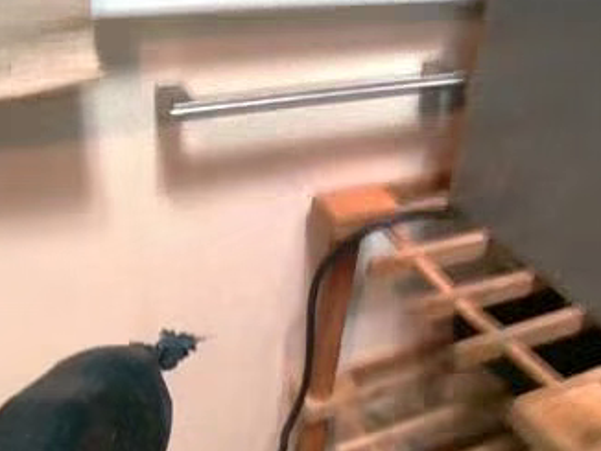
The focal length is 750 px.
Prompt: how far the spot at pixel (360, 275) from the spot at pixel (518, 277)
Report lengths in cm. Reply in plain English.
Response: The spot at pixel (360, 275) and the spot at pixel (518, 277) are 11.0 centimetres apart.

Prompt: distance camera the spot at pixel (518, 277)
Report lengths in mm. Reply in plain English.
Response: From the viewpoint of this photo, the spot at pixel (518, 277) is 435 millimetres away.

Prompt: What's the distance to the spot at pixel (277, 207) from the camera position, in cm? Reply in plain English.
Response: Relative to the camera, the spot at pixel (277, 207) sits at a depth of 46.2 centimetres.

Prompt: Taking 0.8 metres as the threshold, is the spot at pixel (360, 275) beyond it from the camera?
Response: No.

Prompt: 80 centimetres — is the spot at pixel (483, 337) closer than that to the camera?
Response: Yes.

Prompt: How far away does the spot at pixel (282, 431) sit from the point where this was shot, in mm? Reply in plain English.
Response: The estimated depth of the spot at pixel (282, 431) from the camera is 591 millimetres.

